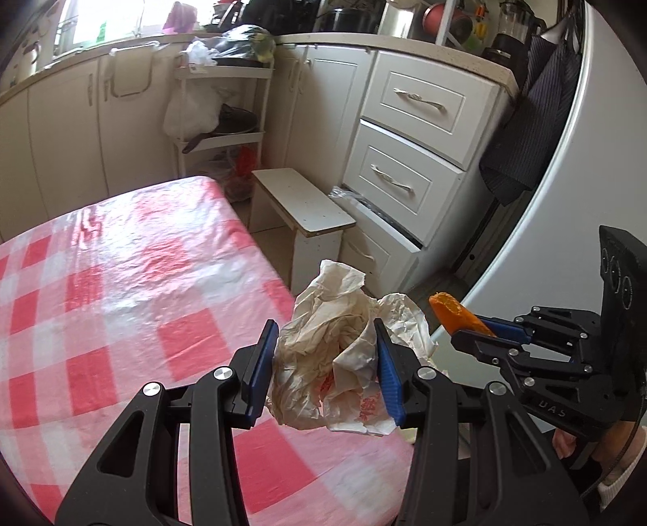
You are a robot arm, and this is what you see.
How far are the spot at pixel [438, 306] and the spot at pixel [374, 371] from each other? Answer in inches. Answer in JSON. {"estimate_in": 3.4}
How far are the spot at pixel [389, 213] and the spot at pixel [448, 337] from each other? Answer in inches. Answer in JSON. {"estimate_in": 14.0}
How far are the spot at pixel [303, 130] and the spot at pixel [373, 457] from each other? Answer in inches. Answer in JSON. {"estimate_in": 35.5}
